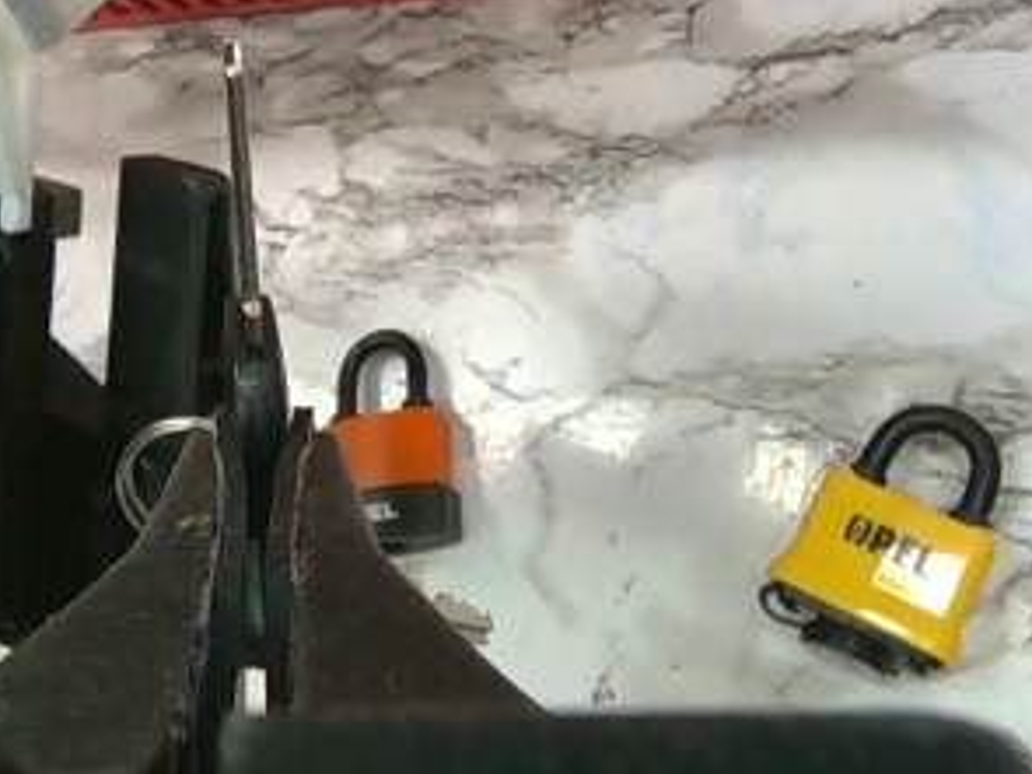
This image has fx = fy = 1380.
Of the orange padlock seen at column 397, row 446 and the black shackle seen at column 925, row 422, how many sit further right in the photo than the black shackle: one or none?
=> none
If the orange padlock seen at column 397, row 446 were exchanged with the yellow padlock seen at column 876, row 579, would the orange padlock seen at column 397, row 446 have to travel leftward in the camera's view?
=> no
